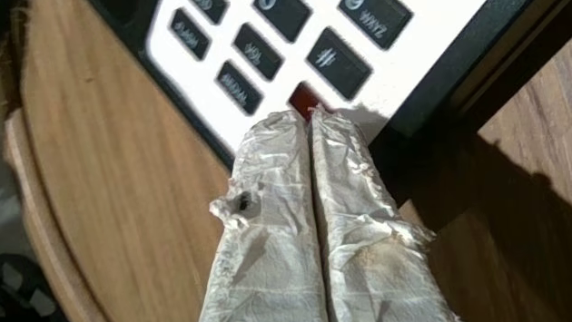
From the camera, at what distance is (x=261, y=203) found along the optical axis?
0.10 metres

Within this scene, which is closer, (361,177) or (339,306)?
(339,306)

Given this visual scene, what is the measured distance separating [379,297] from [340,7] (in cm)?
7.3

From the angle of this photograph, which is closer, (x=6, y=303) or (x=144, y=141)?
(x=144, y=141)

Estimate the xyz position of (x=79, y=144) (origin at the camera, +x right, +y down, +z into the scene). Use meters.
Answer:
(-0.095, -0.007, 0.263)

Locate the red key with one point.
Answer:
(304,99)

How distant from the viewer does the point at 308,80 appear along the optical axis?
5.65 inches

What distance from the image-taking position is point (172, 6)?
0.550 feet

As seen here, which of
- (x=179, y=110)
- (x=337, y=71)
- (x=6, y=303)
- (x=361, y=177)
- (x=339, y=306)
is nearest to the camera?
(x=339, y=306)

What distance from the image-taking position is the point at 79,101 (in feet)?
0.84

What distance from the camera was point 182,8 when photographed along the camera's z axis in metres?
0.17

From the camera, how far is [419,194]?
174 millimetres

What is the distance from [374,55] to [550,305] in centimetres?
8.4

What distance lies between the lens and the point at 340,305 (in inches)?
3.17

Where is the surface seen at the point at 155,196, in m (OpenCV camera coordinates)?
(-0.054, 0.014, 0.239)

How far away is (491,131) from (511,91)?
0.01 meters

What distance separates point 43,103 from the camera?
0.27 meters

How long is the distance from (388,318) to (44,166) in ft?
0.80
